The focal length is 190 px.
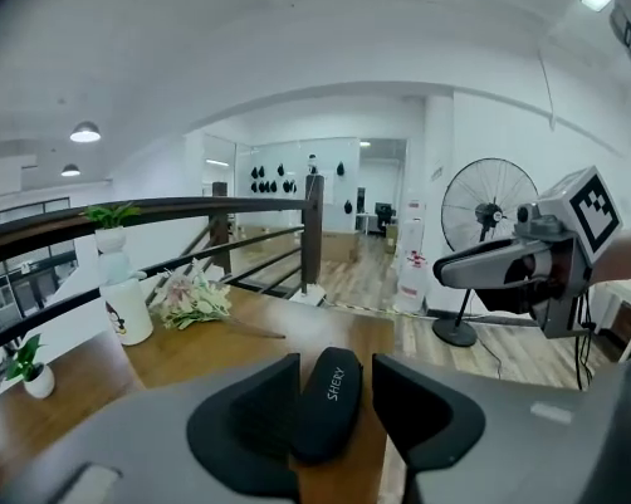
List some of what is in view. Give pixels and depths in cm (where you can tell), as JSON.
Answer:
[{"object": "standing fan", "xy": [488, 206], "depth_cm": 99.6}, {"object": "dark railing", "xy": [313, 231], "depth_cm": 184.2}, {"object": "white bottle", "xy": [125, 307]}, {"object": "case", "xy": [326, 404], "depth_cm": 16.5}]

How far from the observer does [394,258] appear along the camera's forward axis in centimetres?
335.4

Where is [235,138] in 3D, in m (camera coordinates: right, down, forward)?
(-1.674, -2.338, 3.528)

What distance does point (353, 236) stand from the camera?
3190 mm

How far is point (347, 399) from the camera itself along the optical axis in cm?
17.1

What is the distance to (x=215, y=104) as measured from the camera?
6.308 ft

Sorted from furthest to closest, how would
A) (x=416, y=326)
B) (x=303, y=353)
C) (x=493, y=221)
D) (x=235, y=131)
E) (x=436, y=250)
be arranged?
(x=235, y=131) → (x=436, y=250) → (x=416, y=326) → (x=493, y=221) → (x=303, y=353)

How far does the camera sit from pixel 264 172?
4.03 meters

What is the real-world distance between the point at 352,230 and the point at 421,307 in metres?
2.13

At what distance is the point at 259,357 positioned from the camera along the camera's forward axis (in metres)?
0.29

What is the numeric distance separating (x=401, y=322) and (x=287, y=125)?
4.09m

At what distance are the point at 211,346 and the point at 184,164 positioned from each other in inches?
137.99

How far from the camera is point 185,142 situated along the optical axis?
102.57 inches

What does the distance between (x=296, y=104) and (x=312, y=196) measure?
2.96 meters

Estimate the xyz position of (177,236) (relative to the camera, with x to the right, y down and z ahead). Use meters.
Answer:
(-1.650, -0.198, 2.042)

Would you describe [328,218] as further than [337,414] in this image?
Yes

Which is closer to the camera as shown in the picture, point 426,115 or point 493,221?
point 493,221

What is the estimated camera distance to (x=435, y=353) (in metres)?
1.10
